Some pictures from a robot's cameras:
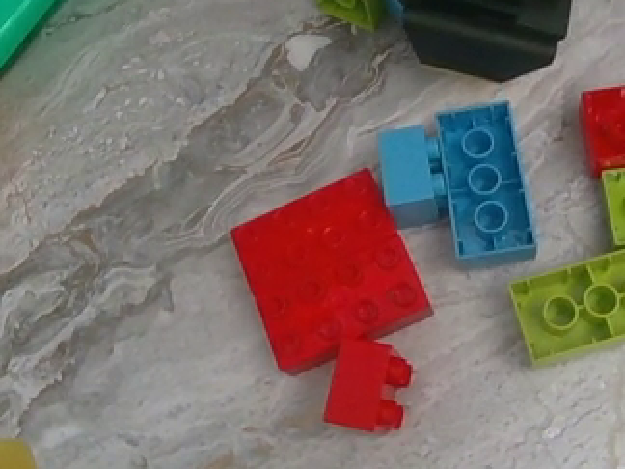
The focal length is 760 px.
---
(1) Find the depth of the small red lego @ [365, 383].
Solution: 277 mm.
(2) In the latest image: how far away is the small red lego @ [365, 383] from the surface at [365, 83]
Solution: 142 mm.
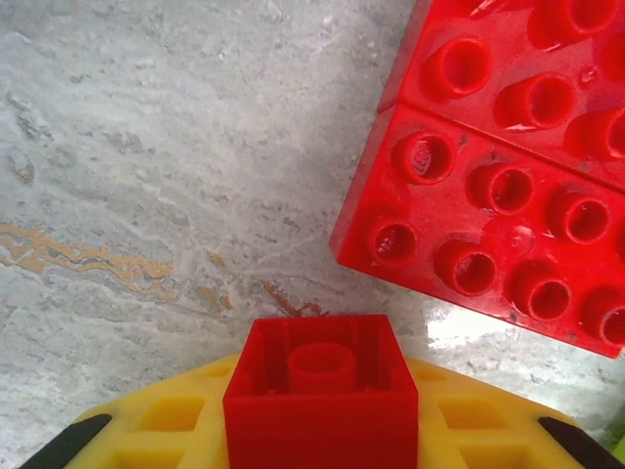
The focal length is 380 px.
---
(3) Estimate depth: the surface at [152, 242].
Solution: 89 mm.
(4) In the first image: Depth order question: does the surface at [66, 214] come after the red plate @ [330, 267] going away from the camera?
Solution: Yes.
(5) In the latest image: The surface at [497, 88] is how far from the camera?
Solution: 68 mm.
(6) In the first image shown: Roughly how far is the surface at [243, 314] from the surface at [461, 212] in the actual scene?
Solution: 102 mm.
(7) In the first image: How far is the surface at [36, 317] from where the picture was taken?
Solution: 353 mm.
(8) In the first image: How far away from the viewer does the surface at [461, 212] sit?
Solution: 298 mm.
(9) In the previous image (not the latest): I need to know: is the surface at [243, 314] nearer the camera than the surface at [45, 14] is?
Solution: Yes.
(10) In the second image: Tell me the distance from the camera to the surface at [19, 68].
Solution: 81 mm.
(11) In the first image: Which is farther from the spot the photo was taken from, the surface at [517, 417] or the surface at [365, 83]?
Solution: The surface at [365, 83].
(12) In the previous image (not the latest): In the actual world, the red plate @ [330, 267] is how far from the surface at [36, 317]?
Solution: 140 mm.
